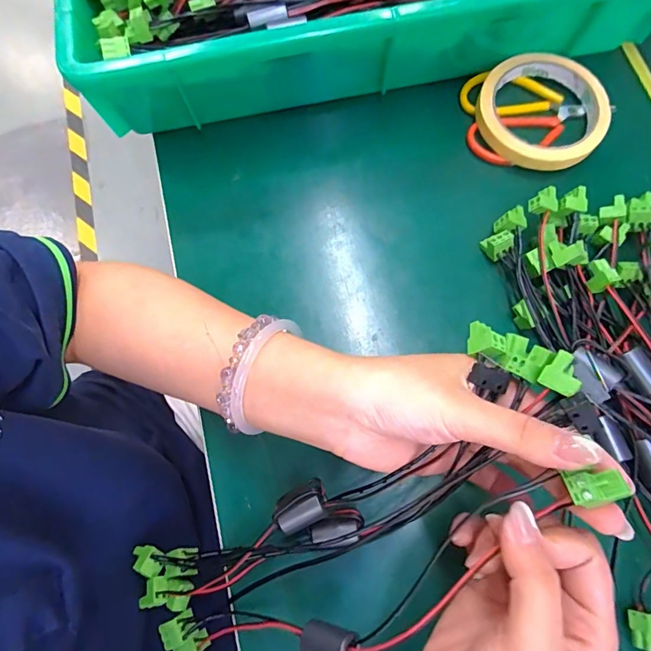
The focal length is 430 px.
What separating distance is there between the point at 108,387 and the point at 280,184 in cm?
27.4

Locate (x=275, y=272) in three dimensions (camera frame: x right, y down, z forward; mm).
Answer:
(-37, -39, 315)

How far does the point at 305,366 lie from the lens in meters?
0.208

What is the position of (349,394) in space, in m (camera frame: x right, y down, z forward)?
(0.011, 0.031, 0.195)

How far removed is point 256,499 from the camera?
10.72 inches

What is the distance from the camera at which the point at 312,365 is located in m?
0.207

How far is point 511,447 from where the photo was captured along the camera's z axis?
0.572 ft

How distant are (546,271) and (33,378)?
313 mm

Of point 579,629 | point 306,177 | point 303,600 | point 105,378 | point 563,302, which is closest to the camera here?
point 579,629

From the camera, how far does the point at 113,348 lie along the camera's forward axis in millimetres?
253

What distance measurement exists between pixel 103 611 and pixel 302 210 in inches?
11.40

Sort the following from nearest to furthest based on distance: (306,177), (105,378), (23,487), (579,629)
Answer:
(579,629)
(23,487)
(306,177)
(105,378)

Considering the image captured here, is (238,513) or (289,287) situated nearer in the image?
(238,513)

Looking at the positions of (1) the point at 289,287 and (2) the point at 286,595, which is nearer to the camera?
(2) the point at 286,595

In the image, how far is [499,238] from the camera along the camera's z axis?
29.4 centimetres

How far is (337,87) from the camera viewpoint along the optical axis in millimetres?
339

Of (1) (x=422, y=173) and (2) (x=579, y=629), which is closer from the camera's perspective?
(2) (x=579, y=629)

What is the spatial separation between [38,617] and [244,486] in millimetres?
116

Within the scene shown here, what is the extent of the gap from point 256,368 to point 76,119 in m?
1.602

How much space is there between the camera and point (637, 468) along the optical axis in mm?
256

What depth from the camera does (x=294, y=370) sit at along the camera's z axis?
0.684 ft

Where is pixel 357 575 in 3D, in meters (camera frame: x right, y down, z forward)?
(0.019, 0.147, 0.254)

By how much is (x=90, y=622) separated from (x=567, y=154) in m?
0.429
